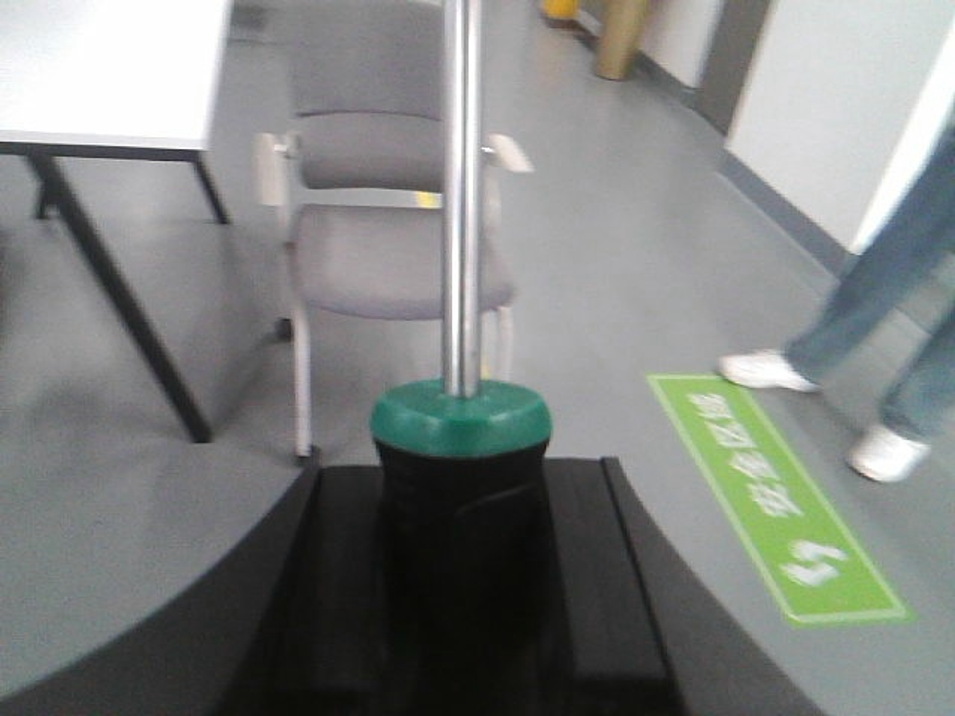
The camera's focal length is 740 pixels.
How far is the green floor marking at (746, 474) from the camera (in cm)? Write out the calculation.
Actual size ≈ 76.3 cm
Endpoints: (673, 374), (854, 623)
Size in the image = sqrt((854 - 673)^2 + (623 - 374)^2) = 308 px
Depth = focal length * actual size / size in the image = 740 * 76.3 / 308 = 183.3 cm
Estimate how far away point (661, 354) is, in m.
2.162
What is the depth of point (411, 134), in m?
1.661
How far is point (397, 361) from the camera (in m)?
1.942
